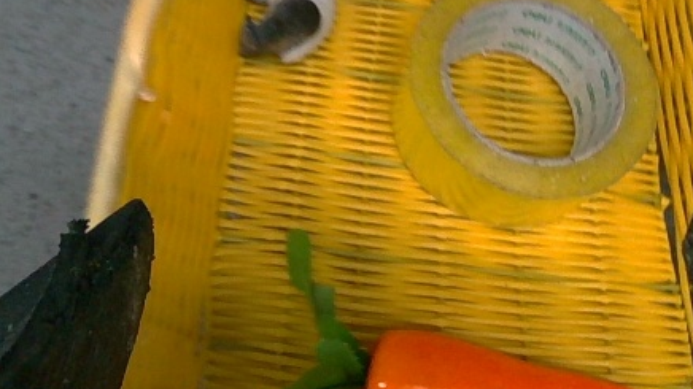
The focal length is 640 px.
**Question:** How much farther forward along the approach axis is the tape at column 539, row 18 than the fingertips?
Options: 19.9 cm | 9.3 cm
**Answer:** 19.9 cm

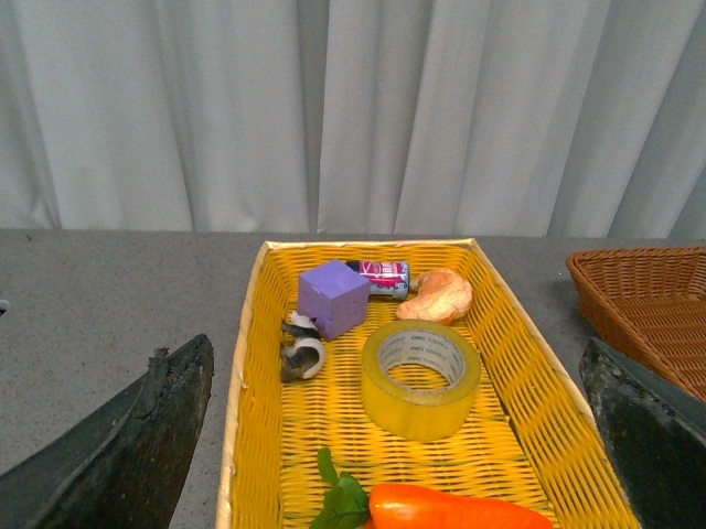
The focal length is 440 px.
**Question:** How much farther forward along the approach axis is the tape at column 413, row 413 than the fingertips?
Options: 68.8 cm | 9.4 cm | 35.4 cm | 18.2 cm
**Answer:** 18.2 cm

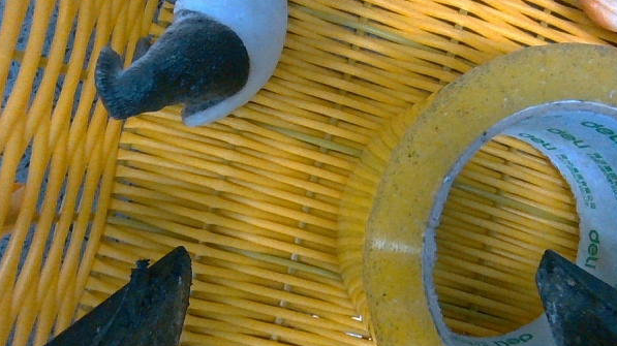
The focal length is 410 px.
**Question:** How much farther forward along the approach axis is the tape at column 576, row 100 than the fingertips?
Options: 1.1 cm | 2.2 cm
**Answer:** 2.2 cm

